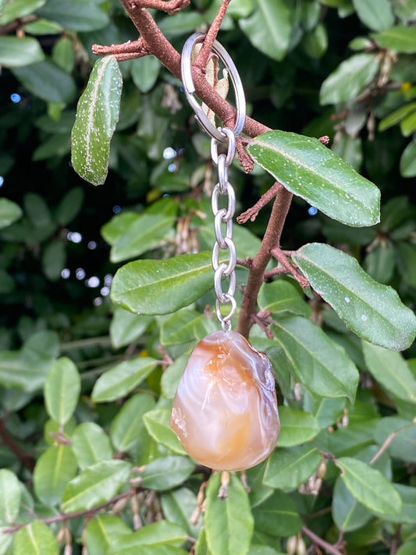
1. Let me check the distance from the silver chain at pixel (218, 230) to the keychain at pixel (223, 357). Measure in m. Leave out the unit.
0.03
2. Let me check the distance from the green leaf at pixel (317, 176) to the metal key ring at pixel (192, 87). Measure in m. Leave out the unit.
0.04
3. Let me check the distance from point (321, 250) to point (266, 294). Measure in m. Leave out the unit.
0.05
